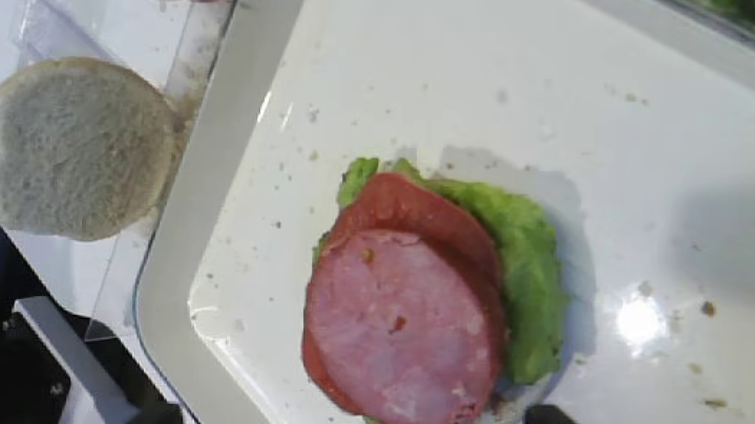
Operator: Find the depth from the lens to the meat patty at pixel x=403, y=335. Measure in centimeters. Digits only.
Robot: 20.6
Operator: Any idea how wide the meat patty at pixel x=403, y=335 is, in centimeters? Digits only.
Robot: 6.4
